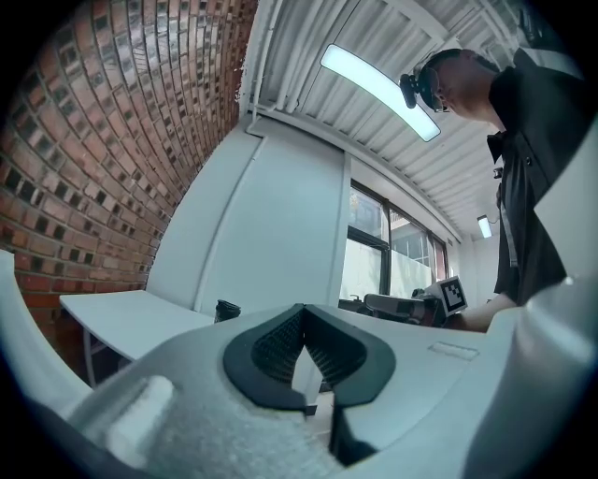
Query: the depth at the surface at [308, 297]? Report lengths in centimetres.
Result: 98.4 centimetres
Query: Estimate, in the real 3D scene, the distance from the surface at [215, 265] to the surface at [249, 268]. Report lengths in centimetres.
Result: 23.0 centimetres
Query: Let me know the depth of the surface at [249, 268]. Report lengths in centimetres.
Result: 90.5 centimetres
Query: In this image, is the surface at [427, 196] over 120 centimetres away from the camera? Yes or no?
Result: Yes
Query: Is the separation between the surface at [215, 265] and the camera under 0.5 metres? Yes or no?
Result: No
